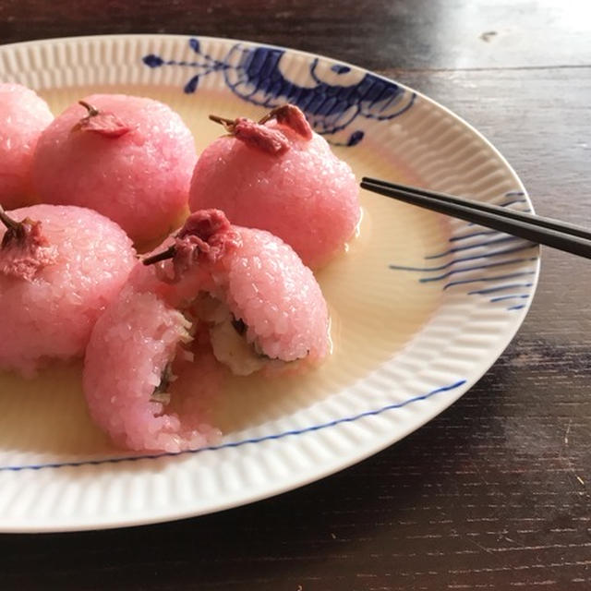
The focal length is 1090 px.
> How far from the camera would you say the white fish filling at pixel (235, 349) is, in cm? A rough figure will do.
Its depth is about 30 centimetres.
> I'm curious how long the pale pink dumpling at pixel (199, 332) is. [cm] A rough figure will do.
Roughly 7 centimetres at its longest.
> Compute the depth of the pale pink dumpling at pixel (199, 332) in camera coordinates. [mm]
The camera is 311 millimetres from the pale pink dumpling at pixel (199, 332).
